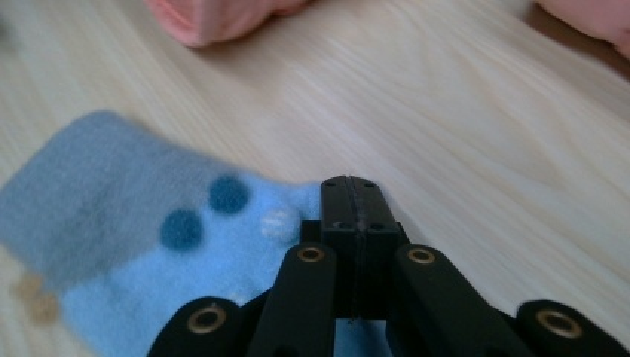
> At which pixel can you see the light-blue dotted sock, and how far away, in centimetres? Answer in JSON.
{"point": [149, 238], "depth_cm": 9}
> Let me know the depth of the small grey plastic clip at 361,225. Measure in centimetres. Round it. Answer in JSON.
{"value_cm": null}
